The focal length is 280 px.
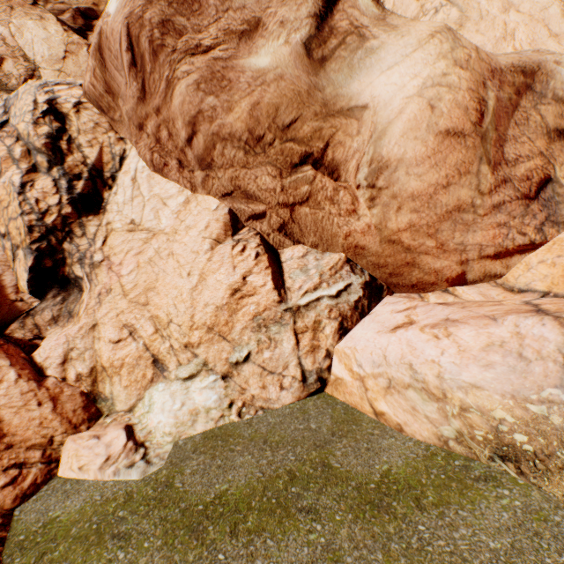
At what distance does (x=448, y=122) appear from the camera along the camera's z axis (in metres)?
7.20

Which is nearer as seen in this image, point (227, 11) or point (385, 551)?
point (385, 551)

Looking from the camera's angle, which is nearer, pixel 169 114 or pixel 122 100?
pixel 169 114

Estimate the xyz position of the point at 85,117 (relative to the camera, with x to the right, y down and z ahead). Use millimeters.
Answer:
(-7866, -6593, 11312)

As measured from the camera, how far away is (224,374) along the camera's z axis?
748 centimetres

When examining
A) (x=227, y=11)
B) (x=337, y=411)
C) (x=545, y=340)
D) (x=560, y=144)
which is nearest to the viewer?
(x=545, y=340)

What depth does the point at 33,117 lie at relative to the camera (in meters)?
10.7

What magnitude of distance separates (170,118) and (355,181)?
6.77 meters

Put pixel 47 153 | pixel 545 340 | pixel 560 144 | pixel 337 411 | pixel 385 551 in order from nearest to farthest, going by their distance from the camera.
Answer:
pixel 385 551 → pixel 545 340 → pixel 337 411 → pixel 560 144 → pixel 47 153

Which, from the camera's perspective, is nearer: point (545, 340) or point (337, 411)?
point (545, 340)

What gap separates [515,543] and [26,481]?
8450 mm

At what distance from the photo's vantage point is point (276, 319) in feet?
25.7

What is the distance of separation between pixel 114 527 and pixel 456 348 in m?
7.15

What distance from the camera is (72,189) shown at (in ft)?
34.2

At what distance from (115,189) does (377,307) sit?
34.8ft

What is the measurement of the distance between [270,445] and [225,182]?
7.86m

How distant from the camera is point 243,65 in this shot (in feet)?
29.3

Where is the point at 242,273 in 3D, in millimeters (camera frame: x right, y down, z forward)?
(-1179, -252, 8477)

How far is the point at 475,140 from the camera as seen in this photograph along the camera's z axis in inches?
280

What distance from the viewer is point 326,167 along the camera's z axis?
8352mm

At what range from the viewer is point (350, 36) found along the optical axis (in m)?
8.34

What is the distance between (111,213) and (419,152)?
10.6m

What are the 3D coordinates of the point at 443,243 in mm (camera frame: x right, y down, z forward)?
(4691, -1112, 8180)
